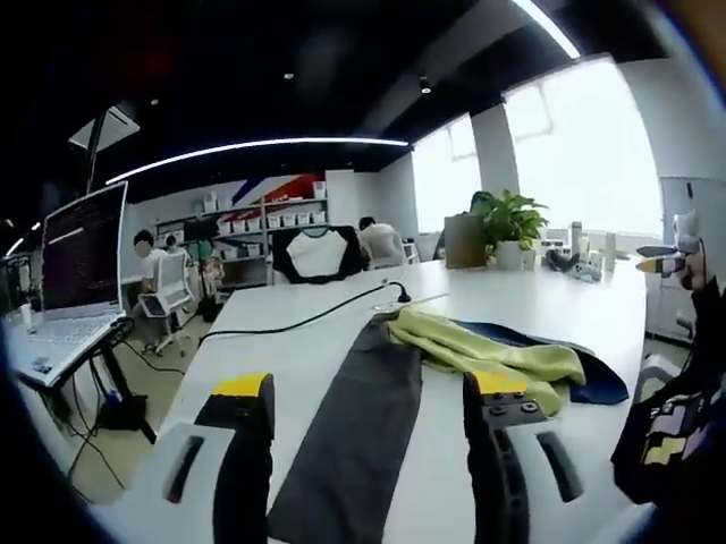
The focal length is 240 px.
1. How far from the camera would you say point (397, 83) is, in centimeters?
225.9 centimeters
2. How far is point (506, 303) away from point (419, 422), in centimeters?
46.1 centimeters
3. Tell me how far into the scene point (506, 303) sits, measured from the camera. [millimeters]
555 millimeters
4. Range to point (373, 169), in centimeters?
564.0 centimeters
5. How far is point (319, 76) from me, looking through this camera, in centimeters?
203.7 centimeters
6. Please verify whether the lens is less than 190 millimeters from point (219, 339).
No
